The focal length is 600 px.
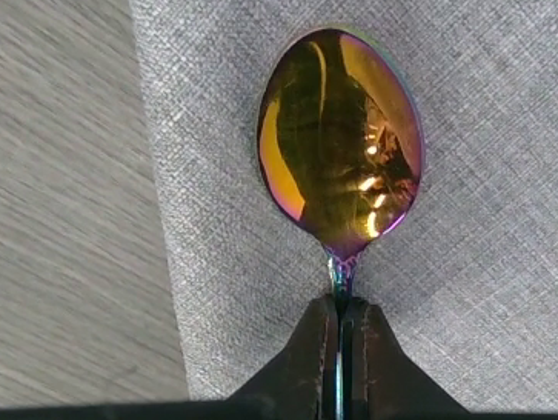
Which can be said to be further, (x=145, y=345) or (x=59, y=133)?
(x=145, y=345)

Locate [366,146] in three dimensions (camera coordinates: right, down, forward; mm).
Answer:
(18, -13, 120)

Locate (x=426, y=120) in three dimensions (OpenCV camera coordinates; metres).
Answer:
(0.031, -0.019, 0.126)

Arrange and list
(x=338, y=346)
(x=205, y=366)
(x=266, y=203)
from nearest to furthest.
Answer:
(x=338, y=346) < (x=266, y=203) < (x=205, y=366)

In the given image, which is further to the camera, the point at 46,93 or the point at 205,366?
the point at 205,366

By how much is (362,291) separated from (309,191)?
0.033 m

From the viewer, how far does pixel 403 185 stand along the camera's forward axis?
124 mm

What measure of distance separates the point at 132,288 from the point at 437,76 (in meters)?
0.087

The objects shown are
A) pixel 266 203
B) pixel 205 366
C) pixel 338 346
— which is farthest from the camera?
pixel 205 366

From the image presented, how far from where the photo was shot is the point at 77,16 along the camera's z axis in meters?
0.126

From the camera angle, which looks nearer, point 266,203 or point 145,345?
point 266,203

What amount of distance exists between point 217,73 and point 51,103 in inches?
1.43

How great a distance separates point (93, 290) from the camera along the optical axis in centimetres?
15.2

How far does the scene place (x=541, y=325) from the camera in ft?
0.484

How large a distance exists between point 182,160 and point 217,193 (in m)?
0.010

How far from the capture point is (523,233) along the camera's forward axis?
0.136 metres

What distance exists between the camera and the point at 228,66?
12.4 cm

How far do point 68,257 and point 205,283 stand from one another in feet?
0.107

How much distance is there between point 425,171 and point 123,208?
69 millimetres

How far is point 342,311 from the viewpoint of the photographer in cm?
13.6

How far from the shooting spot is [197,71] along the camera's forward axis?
0.126 meters

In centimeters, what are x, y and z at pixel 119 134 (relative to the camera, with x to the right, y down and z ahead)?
(-3.4, -1.6, 13.6)

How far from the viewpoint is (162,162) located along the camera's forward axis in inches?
5.37
